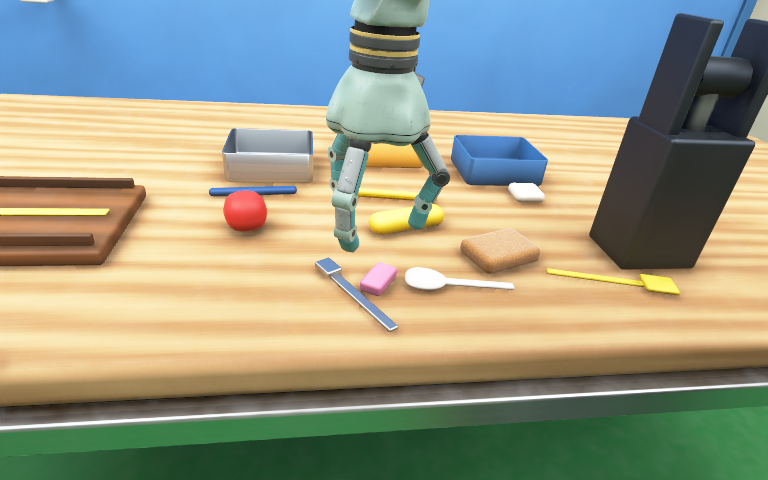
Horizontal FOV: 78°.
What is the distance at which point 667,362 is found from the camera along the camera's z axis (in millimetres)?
519

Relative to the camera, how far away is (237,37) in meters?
1.484

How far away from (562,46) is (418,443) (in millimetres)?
1364

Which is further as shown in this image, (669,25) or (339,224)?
(669,25)

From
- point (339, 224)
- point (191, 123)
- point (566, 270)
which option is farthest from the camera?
point (191, 123)

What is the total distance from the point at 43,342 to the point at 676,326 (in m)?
0.651

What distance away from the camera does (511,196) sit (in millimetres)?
795

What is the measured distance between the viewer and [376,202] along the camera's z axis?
737 millimetres

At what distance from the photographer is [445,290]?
0.557m

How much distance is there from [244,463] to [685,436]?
121.9 cm

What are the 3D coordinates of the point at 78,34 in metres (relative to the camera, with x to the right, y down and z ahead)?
(-0.914, -0.615, 1.423)

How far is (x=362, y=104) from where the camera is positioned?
39.3cm

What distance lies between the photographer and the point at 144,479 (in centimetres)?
112.9

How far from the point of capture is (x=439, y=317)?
1.690 ft

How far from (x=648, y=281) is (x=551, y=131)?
616 millimetres

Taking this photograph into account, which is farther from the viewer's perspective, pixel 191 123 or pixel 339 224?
pixel 191 123

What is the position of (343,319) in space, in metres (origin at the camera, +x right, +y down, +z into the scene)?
(-0.043, 0.084, 0.500)

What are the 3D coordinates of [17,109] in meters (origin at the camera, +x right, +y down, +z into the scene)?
(-0.746, -0.266, 0.968)

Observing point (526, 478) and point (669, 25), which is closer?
point (526, 478)

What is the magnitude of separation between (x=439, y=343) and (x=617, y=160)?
1.175 ft

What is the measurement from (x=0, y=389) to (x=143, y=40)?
4.386 ft

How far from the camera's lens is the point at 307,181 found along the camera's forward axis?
772 mm

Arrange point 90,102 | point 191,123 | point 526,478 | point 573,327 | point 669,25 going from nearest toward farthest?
point 573,327, point 191,123, point 90,102, point 526,478, point 669,25
